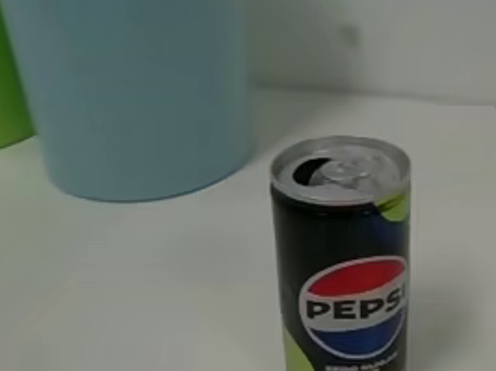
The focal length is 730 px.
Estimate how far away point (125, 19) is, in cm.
40.7
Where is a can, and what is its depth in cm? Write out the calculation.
Position in the image: (340, 227)
Edge pixels: (279, 272), (407, 272)
Span in the image = 407 − 279 = 128 px
True span ≈ 4.7 cm
Distance = focal length × true span / span in the image = 730 × 4.7 / 128 = 26.8 cm
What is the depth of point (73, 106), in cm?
43.5
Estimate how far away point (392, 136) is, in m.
0.519
